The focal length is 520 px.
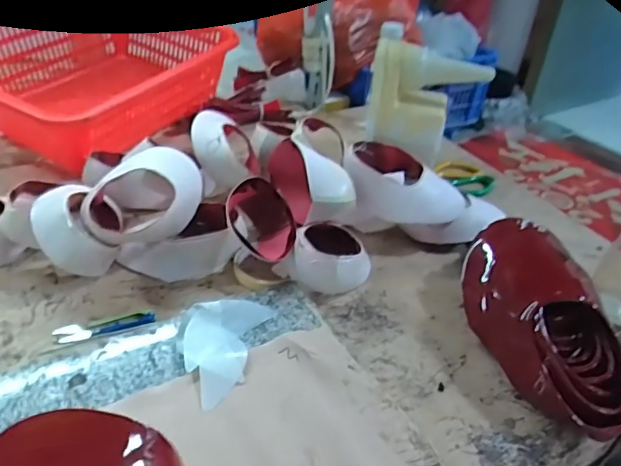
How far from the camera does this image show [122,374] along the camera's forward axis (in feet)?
1.624

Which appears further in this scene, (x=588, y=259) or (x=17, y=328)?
(x=588, y=259)

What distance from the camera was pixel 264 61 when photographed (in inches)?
42.24

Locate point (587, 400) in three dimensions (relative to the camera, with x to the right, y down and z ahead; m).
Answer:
(0.253, 0.153, 0.473)

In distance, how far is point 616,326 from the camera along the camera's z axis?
66.0 cm

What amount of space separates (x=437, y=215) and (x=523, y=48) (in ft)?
7.133

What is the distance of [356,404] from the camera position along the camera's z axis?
485 millimetres

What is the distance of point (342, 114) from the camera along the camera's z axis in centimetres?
101.3

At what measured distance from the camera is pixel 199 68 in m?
0.860

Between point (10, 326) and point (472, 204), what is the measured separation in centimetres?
59.7

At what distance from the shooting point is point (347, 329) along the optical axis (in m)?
0.591

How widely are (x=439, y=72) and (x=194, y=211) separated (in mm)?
431

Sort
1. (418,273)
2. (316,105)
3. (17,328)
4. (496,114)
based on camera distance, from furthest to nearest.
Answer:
(496,114)
(316,105)
(418,273)
(17,328)

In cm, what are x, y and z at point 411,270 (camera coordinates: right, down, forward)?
(13.4, 5.0, 68.6)

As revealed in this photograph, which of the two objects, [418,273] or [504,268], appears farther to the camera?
[418,273]

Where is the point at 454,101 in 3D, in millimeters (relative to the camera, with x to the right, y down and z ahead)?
(344, -314, 1233)

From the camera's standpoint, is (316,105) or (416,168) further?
(316,105)

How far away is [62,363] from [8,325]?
103 mm

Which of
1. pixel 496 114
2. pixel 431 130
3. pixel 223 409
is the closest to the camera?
pixel 223 409

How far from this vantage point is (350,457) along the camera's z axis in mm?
441

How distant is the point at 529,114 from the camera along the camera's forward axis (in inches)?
100.64

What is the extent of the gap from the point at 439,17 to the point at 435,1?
1.520m

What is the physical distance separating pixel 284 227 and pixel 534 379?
35.3 centimetres
